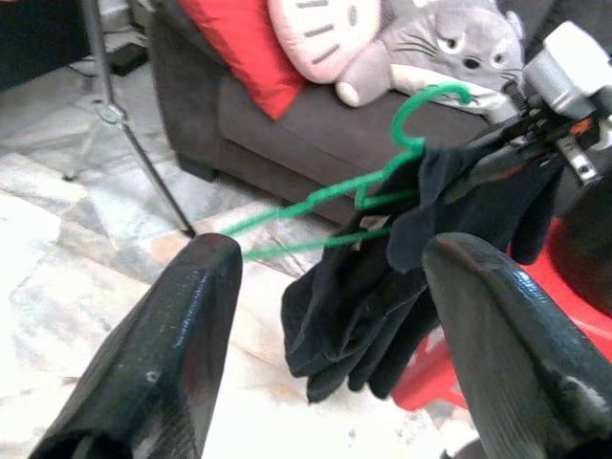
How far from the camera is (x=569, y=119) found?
0.261 m

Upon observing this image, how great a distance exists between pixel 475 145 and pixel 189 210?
0.948 metres

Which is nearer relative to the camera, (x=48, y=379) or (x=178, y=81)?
(x=48, y=379)

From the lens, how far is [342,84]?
865 mm

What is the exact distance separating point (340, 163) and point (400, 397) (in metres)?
0.567

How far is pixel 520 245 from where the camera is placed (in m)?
0.502

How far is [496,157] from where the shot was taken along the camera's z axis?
31.3cm

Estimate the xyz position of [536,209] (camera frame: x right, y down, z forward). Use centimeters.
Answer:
(26.4, -2.3, 45.2)

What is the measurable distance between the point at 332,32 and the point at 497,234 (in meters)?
0.553

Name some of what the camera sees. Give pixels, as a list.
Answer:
- green hanger (370,179)

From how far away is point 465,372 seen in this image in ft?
0.267

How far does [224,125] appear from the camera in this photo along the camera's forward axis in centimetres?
99.8

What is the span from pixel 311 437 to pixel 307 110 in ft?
2.349

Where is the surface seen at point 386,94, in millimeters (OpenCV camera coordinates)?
(180, -319, 913)

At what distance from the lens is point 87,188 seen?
43.69 inches

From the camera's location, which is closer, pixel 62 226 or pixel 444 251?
pixel 444 251

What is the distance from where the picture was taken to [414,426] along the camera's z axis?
879mm

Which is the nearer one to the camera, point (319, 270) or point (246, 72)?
point (319, 270)
